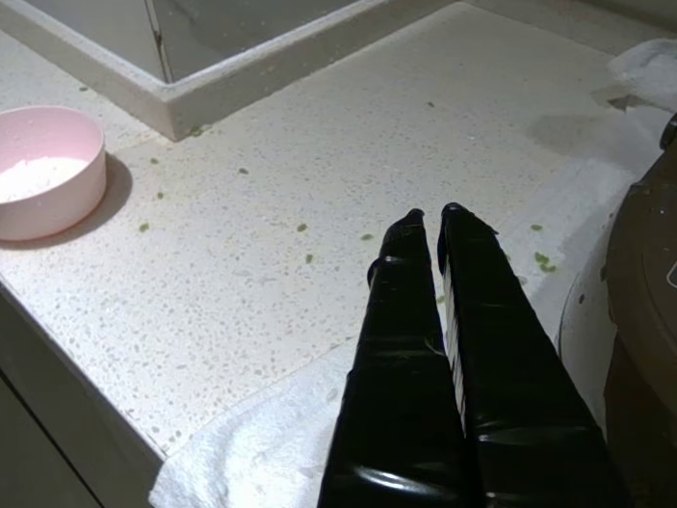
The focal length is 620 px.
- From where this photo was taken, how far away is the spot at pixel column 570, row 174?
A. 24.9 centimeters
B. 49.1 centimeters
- B. 49.1 centimeters
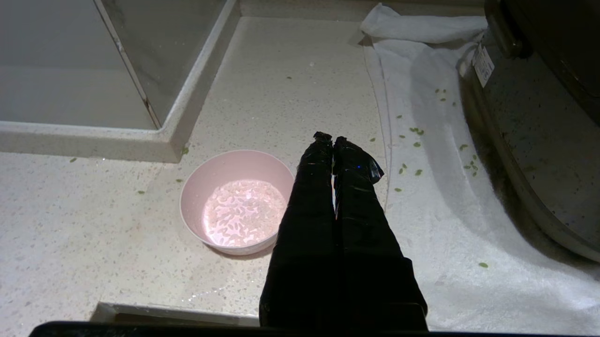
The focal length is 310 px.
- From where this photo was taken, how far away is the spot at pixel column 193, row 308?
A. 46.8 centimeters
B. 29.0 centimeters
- B. 29.0 centimeters
